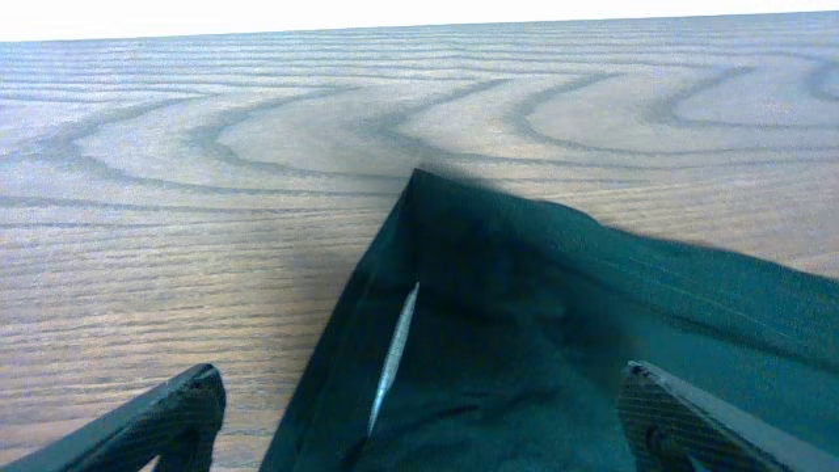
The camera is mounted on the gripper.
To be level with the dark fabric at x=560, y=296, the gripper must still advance twelve centimetres.
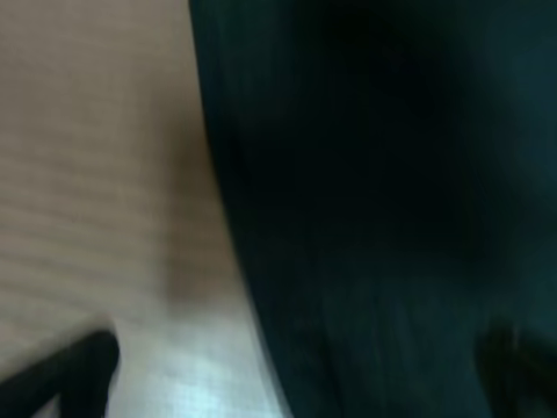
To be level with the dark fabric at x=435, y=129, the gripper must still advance nine centimetres.
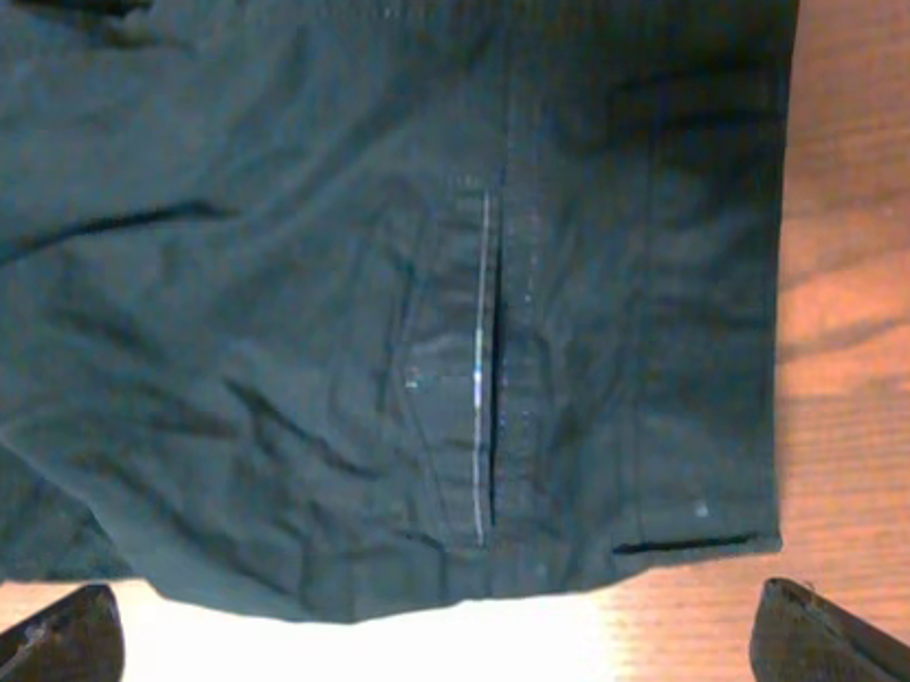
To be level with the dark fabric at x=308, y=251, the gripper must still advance seventeen centimetres.
